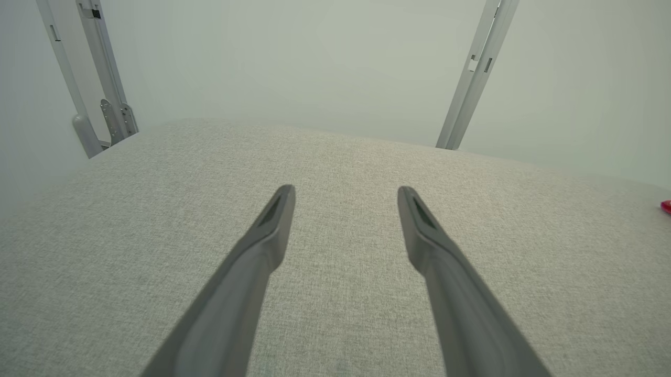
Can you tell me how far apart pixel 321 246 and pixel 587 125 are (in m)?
0.884

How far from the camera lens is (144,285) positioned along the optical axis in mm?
189

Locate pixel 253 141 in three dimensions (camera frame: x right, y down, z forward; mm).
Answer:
(-124, -59, 390)

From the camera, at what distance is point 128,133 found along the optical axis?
838 mm

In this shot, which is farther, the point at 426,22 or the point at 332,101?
the point at 332,101

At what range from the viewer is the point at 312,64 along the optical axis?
673 millimetres

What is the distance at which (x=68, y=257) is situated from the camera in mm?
200

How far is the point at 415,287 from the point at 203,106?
792 mm

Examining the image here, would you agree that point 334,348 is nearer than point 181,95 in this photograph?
Yes

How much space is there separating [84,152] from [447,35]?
3.402 feet

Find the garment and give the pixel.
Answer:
(666,207)

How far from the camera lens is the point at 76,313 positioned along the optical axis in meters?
0.168

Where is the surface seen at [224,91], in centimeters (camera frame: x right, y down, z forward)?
(-32.3, -25.9, 73.6)

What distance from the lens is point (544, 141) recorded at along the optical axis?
0.729 m

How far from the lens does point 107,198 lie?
0.259 meters

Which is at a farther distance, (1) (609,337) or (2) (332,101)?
(2) (332,101)

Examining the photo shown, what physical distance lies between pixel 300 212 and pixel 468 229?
7.05 inches

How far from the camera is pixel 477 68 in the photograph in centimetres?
64.5
